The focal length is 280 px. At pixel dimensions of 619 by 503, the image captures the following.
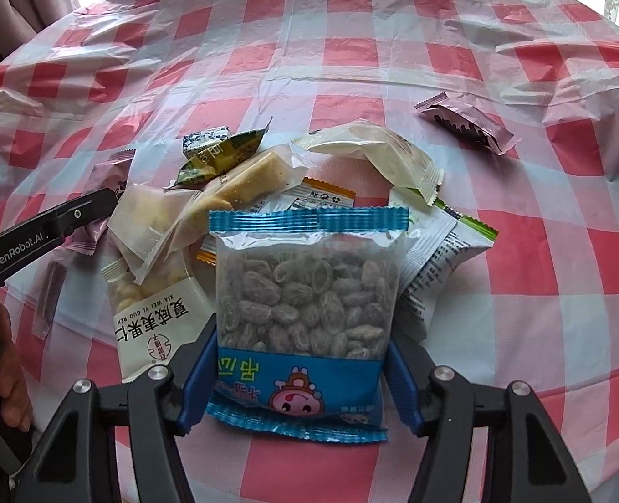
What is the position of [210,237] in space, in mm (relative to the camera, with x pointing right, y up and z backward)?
(-47, 7, -127)

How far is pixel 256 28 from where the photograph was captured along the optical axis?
26.5cm

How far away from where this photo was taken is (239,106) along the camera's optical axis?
0.699 feet

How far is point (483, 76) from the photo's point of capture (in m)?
0.206

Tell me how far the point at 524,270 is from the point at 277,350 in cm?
14.2

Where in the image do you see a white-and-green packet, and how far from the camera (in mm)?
(439, 259), 108 mm

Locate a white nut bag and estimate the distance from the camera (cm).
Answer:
(152, 323), 11.9 cm

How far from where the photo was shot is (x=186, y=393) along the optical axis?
0.228 ft

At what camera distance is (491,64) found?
205 mm

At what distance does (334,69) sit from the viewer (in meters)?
0.228

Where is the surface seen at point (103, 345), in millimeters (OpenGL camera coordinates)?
(-123, -57, -128)

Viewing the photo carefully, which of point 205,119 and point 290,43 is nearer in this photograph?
point 205,119

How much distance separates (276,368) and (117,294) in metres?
0.104

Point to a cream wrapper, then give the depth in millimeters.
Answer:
[371, 150], 132 millimeters

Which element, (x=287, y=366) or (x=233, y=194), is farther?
(x=233, y=194)

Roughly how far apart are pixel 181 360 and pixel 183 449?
64 mm

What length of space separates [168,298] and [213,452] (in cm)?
7.8

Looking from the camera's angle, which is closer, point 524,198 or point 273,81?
point 524,198

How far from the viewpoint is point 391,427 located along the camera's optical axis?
0.102m

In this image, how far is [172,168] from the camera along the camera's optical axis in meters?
0.185
